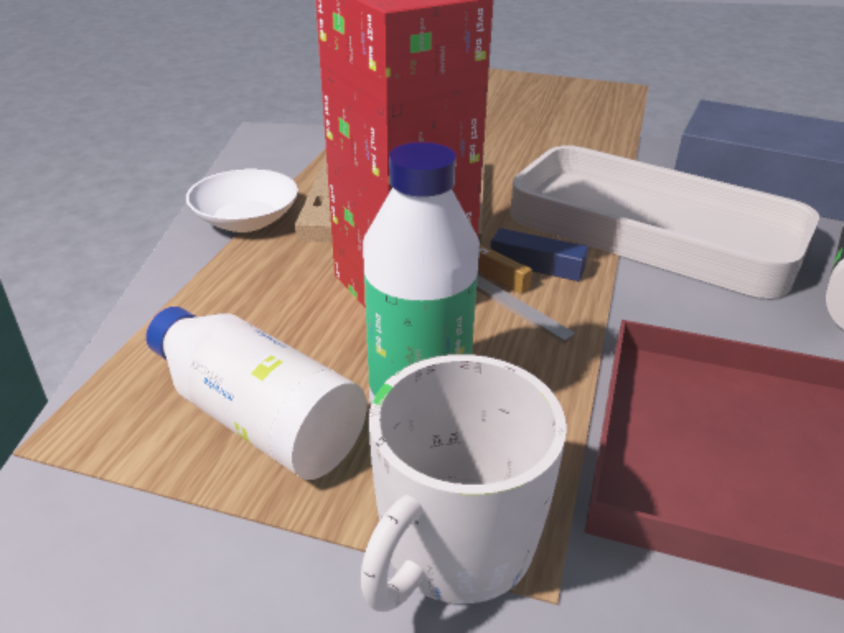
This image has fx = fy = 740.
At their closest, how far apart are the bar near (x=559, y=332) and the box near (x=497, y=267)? 5 mm
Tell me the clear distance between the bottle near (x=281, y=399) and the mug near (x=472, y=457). 35 mm
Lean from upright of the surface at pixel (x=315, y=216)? 89°
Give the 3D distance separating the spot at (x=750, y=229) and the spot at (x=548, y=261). 178 mm
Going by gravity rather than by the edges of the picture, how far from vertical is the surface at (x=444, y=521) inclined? 1°
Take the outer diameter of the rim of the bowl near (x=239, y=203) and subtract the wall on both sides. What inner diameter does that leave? 80 mm
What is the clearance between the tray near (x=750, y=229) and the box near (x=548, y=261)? 31 mm
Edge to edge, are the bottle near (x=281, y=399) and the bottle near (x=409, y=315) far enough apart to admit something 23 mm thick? no
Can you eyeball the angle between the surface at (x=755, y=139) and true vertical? 88°
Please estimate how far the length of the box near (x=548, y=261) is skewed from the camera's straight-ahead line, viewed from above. 68°
